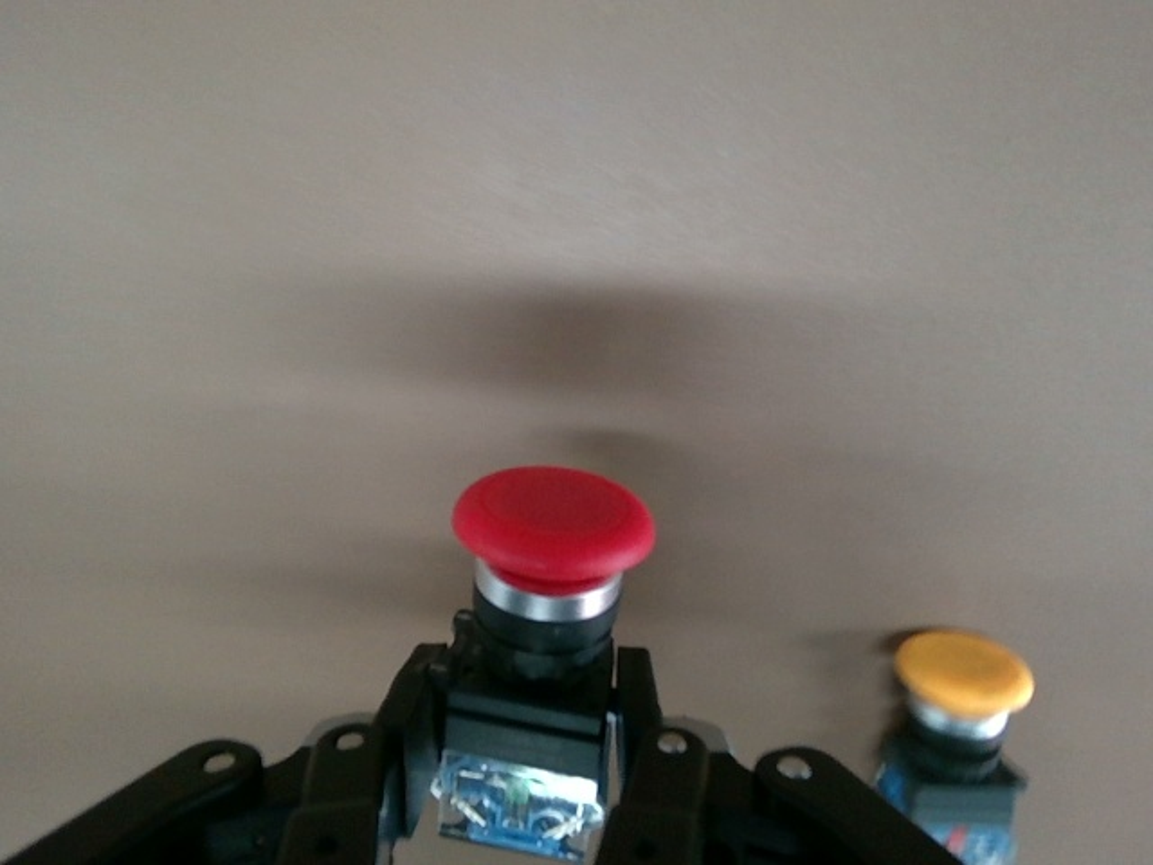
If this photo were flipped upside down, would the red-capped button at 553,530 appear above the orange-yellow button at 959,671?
No

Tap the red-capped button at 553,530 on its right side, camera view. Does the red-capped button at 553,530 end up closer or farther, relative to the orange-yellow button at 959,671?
Farther

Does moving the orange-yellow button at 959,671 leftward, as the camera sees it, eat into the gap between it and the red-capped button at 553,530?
Yes

